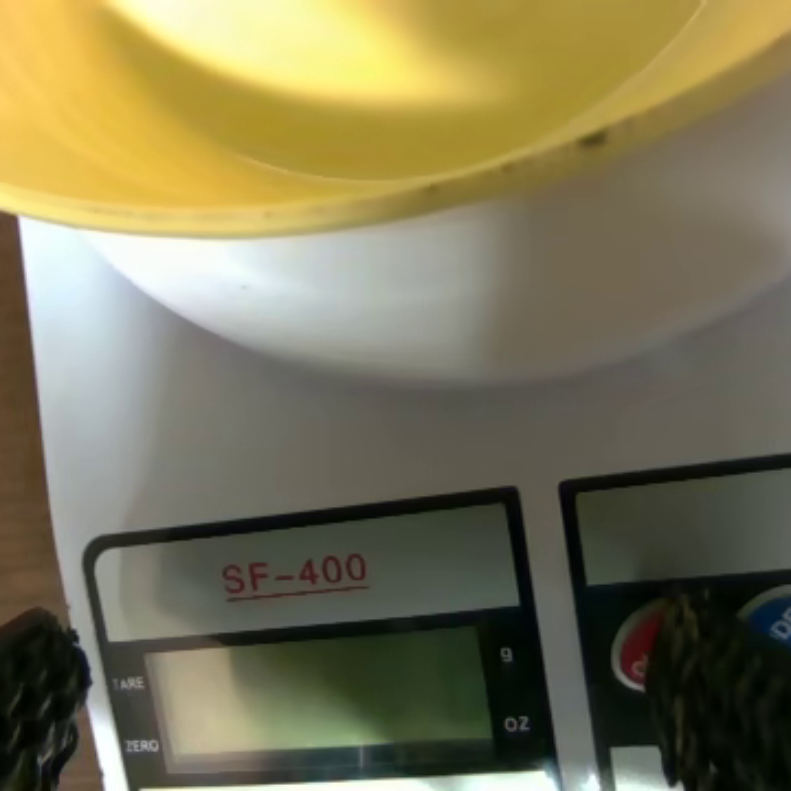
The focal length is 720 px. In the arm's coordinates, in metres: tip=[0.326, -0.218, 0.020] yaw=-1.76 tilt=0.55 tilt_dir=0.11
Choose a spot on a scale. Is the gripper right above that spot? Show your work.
Scale: pixel (313, 418)
Spot straight below the gripper: (369, 631)
Error right in the picture ≈ -0.008 m
Error up in the picture ≈ 0.031 m
Picture right, in the arm's axes = (cos(yaw), sin(yaw)) = (cos(-1.76), sin(-1.76)) = (-0.188, -0.982)
Picture up, in the arm's axes = (-sin(yaw), cos(yaw)) = (0.982, -0.188)
Move = error right × picture right + error up × picture up = -0.008 × (-0.188, -0.982) + 0.031 × (0.982, -0.188) = (0.032, 0.002) m
New position = tip + move = (0.326, -0.218) + (0.032, 0.002) = (0.358, -0.216) m
Length of the move = √(0.032² + 0.002²) = 0.032 m
Lined up (within 0.02 m)? 0.032 ≥ 0.02, so no
